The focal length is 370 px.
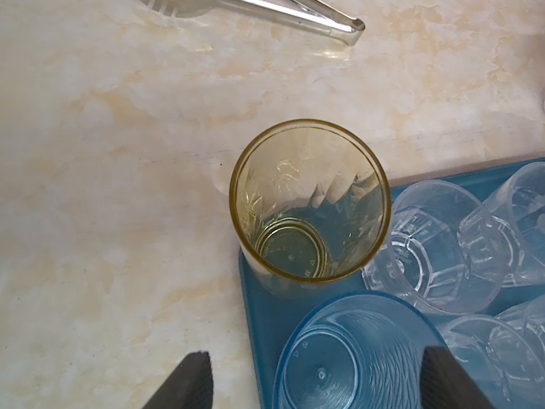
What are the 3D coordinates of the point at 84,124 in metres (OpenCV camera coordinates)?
(-0.162, -0.068, 0.341)

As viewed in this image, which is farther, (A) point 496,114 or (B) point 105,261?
(A) point 496,114

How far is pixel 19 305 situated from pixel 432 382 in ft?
0.980

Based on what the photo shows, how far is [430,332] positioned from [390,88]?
0.913ft

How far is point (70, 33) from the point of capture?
36.9 cm

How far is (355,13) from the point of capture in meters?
0.413

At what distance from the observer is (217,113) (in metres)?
0.356

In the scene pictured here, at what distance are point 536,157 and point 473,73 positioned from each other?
0.111 m

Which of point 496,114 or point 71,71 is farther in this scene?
point 496,114

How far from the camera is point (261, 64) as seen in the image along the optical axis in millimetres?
377

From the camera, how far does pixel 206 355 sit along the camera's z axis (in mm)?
102

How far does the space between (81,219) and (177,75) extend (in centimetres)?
14.8

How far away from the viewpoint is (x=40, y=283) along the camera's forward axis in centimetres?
30.1

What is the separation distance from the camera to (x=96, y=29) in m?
0.372

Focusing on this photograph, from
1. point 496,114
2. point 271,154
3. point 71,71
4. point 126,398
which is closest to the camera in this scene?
point 271,154

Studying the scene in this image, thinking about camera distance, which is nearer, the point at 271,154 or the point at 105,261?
the point at 271,154

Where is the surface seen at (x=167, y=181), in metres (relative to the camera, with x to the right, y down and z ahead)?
(-0.087, -0.020, 0.332)

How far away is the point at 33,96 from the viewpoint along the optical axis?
345mm

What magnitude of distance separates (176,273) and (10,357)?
4.49 inches

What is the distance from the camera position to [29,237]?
1.017 ft

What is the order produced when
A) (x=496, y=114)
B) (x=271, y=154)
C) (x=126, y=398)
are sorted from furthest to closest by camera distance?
(x=496, y=114)
(x=126, y=398)
(x=271, y=154)

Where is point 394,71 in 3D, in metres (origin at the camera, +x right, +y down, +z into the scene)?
(0.136, -0.139, 0.391)

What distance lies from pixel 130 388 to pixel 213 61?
27.0 cm
